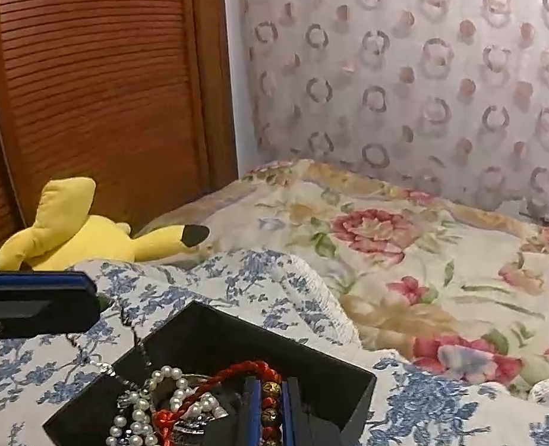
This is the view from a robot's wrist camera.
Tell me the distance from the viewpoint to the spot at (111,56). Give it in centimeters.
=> 90.6 cm
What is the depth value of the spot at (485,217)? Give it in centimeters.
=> 111.0 cm
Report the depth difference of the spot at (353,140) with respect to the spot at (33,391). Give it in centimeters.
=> 179.7 cm
